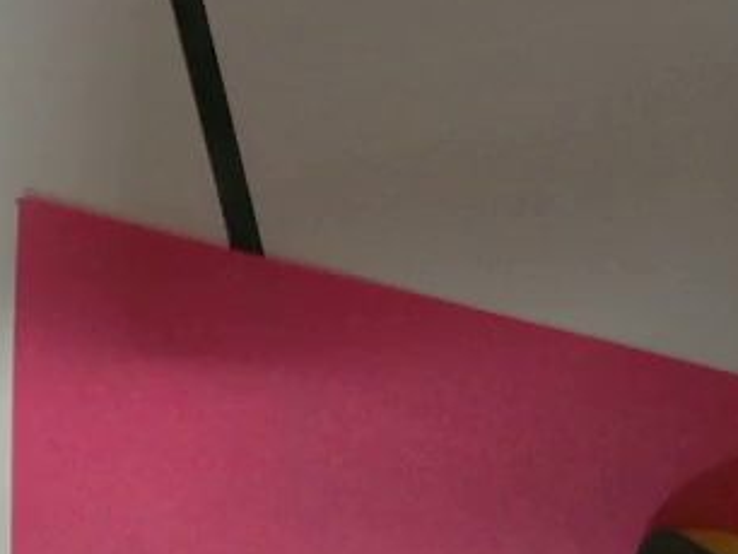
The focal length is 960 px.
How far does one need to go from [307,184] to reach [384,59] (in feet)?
0.050

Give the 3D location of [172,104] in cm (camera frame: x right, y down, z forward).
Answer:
(-2.1, -1.8, 10.0)

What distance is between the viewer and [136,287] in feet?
0.354

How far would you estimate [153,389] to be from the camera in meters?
0.111

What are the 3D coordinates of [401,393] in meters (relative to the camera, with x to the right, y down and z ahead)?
(0.003, 0.012, 0.099)

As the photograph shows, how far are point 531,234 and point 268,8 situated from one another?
34 mm

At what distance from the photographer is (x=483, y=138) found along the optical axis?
8.9 centimetres

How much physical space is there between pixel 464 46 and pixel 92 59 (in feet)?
0.137

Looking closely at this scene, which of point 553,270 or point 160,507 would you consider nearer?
point 553,270

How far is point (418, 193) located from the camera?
0.093 meters

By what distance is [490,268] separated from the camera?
92mm

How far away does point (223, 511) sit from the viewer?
0.112m

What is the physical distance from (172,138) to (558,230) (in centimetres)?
4.1

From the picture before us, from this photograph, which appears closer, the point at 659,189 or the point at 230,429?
the point at 659,189

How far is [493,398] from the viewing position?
96 millimetres

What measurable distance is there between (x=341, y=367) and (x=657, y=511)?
0.033 meters

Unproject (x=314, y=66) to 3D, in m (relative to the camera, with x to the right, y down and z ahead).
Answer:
(-0.005, -0.021, 0.093)

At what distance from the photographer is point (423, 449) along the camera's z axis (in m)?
0.100

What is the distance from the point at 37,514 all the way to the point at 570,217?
81 millimetres

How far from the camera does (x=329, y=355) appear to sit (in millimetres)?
101
